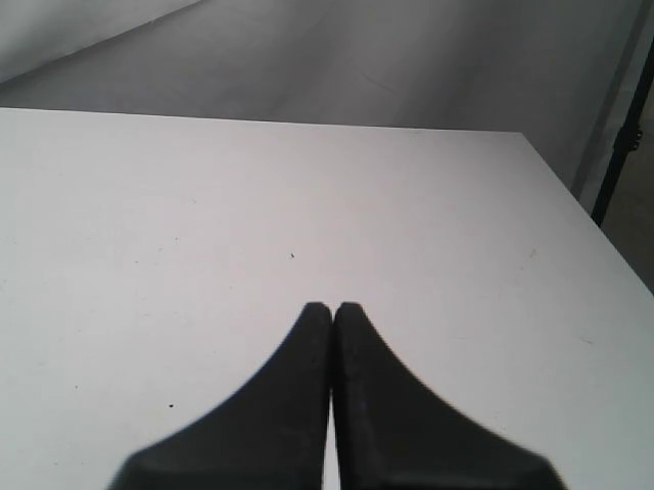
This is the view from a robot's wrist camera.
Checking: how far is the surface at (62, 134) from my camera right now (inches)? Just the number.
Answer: 23.4
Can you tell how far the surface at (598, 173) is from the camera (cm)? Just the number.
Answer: 97.3
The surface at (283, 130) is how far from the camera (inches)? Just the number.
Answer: 25.3
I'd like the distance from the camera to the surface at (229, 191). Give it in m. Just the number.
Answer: 0.514
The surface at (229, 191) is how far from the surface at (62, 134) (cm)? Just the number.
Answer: 23.5
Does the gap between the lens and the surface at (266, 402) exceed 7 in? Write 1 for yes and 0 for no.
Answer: 0
